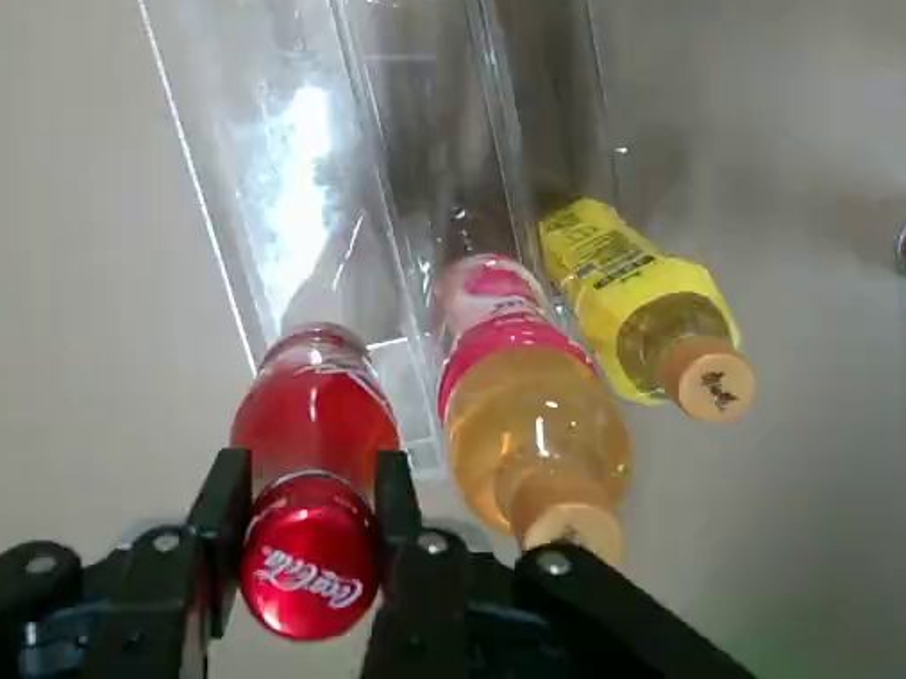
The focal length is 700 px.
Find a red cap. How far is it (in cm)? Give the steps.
Position in the image: (308, 576)
Endpoints: (310, 474), (310, 638)
Span in the image = 638 − 474 = 164 px
Actual span ≈ 3.0 cm
Distance from the camera = focal length × actual span / span in the image = 700 × 3.0 / 164 = 12.8 cm
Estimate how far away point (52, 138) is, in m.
0.478
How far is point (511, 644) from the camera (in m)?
0.098
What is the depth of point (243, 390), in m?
0.518
